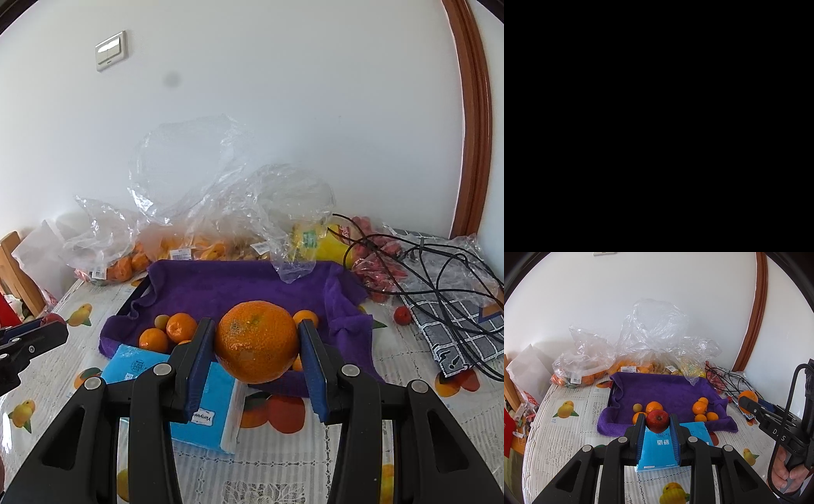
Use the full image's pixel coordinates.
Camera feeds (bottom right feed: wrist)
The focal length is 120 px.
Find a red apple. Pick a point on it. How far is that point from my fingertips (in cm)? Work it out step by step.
Where the fingertips would meet: pixel (656, 417), depth ≈ 13.1 cm
Red apple: pixel (657, 420), depth ≈ 11.0 cm
Forward = object depth − fingertip depth = 11.0 − 13.1 = -2.1 cm
Right of the fingertips ≈ 0.1 cm
Down from the fingertips ≈ -0.3 cm
Total distance = √(forward² + right² + down²) = √((-2.1)² + 0.1² + (-0.3)²) = 2.1 cm
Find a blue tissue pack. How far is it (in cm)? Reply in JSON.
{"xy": [659, 447], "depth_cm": 18.5}
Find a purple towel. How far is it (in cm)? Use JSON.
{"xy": [659, 391], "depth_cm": 39.0}
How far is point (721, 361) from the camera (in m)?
0.627
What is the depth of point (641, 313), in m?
0.258
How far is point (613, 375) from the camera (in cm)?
36.2
